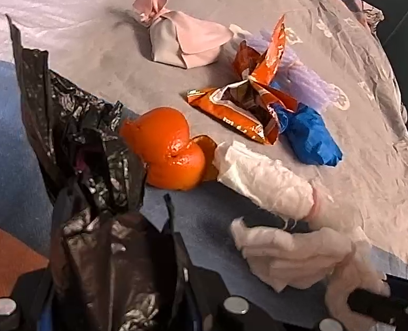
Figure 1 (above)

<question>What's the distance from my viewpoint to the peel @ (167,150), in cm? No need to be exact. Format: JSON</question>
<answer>{"estimate_cm": 19}</answer>
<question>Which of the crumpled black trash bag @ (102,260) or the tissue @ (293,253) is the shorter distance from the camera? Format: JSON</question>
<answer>{"estimate": "crumpled black trash bag"}</answer>
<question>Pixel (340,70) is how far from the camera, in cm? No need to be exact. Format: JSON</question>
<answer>{"estimate_cm": 49}</answer>
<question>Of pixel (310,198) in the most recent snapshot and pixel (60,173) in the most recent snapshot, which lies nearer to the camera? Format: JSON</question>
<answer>{"estimate": "pixel (60,173) in the most recent snapshot"}</answer>
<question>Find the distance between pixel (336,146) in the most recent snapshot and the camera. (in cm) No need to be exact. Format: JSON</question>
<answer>{"estimate_cm": 31}</answer>
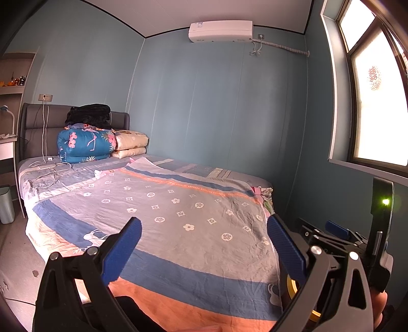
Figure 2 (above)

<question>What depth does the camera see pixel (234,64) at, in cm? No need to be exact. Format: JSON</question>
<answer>{"estimate_cm": 167}</answer>
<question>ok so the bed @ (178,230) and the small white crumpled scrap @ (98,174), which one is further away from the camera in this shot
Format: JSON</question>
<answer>{"estimate": "small white crumpled scrap"}</answer>
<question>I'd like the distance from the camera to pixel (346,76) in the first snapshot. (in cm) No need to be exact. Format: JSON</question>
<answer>{"estimate_cm": 49}</answer>
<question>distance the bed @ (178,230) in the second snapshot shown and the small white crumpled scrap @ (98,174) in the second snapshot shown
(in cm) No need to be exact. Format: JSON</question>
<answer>{"estimate_cm": 76}</answer>
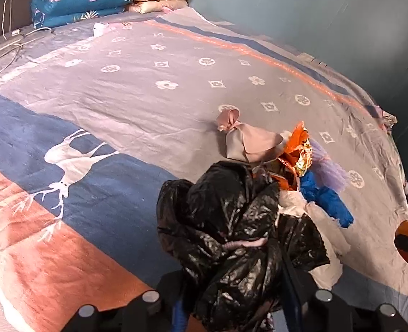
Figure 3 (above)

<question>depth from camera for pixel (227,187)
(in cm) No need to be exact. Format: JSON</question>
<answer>{"estimate_cm": 9}</answer>
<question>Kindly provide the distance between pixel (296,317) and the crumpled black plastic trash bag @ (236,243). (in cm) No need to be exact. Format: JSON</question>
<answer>{"estimate_cm": 4}</answer>
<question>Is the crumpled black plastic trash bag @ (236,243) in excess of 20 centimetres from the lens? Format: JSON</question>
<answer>{"estimate": false}</answer>
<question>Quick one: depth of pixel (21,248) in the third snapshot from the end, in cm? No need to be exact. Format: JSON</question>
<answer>{"estimate_cm": 15}</answer>
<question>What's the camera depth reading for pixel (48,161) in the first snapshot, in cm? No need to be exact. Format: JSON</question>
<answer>{"estimate_cm": 10}</answer>
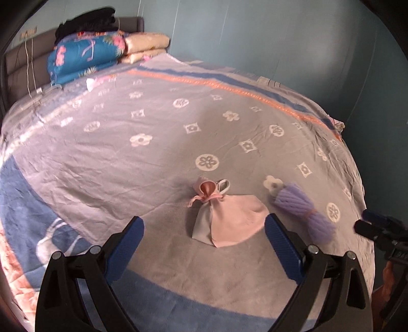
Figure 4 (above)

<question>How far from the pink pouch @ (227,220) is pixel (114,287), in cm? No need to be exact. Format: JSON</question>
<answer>{"estimate_cm": 16}</answer>
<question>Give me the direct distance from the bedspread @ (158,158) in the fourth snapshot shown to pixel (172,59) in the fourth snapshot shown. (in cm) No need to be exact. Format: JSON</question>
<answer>{"estimate_cm": 78}</answer>
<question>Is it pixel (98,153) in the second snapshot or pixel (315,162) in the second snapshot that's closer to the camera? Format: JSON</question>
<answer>{"estimate": "pixel (315,162) in the second snapshot"}</answer>
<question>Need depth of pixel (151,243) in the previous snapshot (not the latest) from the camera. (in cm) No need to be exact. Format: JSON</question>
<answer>{"estimate_cm": 20}</answer>
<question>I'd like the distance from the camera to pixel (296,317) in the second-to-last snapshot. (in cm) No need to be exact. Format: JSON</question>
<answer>{"estimate_cm": 6}</answer>
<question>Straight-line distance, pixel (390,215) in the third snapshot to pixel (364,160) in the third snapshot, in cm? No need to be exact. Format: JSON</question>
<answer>{"estimate_cm": 16}</answer>
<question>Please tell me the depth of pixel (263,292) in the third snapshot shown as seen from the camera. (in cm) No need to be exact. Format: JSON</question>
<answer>{"estimate_cm": 8}</answer>
